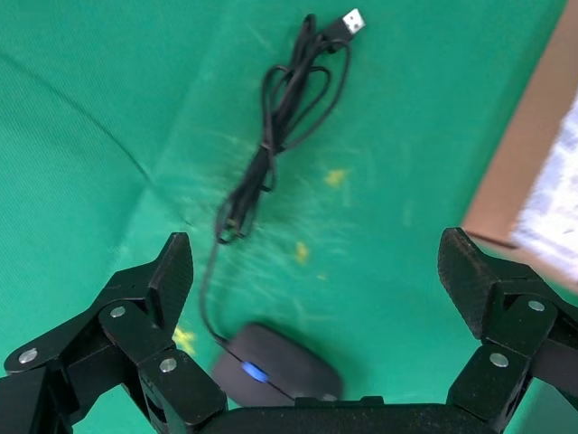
estimated 3D distance, the spot at (524, 240) to the mouse near (275, 366)	25 centimetres
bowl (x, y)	not visible
the spot at (181, 91) camera distance	23 centimetres
